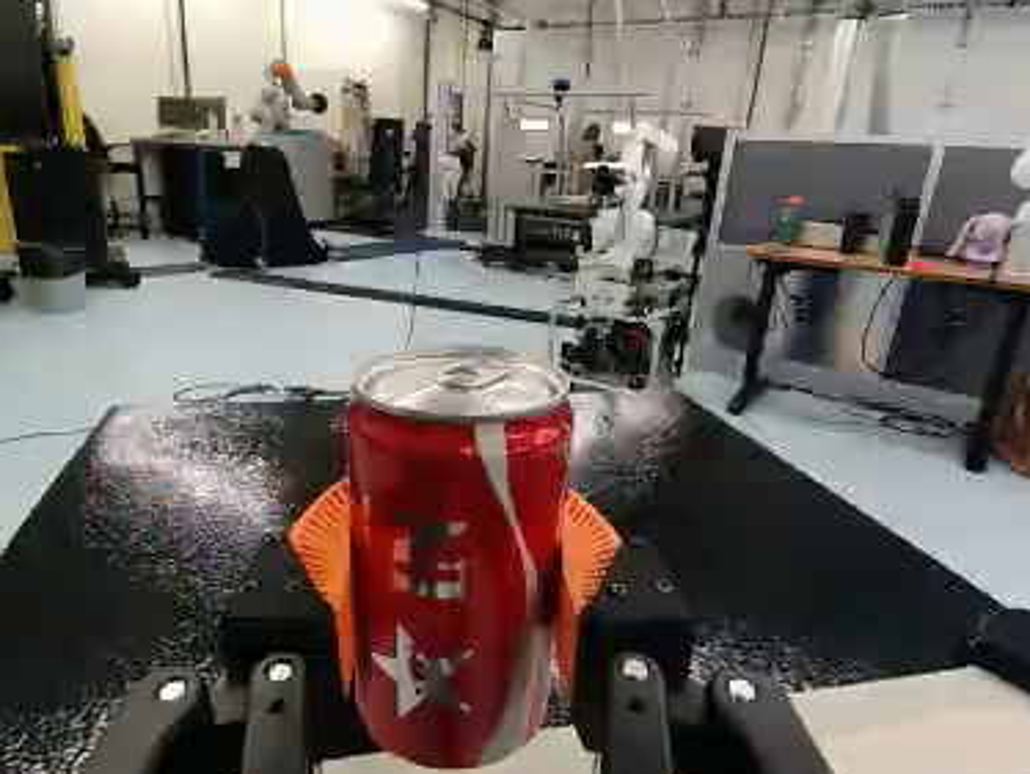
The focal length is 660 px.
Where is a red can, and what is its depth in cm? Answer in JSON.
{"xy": [433, 530], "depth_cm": 14.4}
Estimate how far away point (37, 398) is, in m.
2.57
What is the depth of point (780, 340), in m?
3.33
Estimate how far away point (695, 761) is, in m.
0.12
